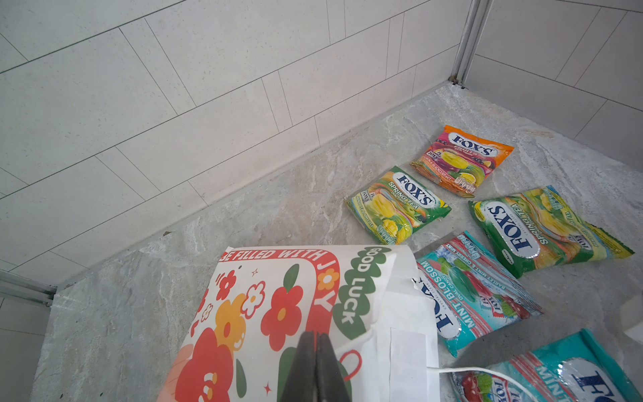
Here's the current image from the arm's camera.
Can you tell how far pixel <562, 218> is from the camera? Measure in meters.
0.368 m
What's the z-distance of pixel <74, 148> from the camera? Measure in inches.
15.0 in
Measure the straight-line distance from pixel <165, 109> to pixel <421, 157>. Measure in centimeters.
50.1 cm
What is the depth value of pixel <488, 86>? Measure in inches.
24.3 in
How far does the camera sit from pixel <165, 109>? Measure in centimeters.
40.7 cm
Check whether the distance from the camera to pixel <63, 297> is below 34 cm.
no
